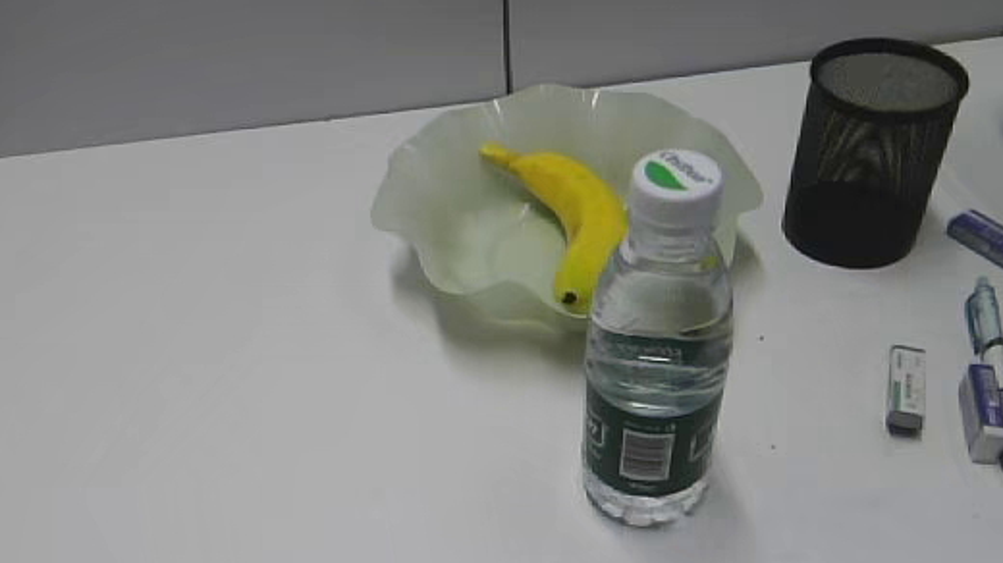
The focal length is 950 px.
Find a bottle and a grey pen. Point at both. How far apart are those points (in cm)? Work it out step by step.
Bottle: at (660, 317), depth ≈ 34.8 cm
Grey pen: at (982, 303), depth ≈ 51.9 cm
Offset in the image plane ≈ 20.2 cm
Depth offset = 51.9 - 34.8 = 17.1 cm
Total distance = √(offset in the image plane² + depth offset²) = √(20.2² + 17.1²) = 26.5 cm
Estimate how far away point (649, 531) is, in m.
0.433
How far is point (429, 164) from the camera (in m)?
0.578
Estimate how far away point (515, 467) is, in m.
0.462
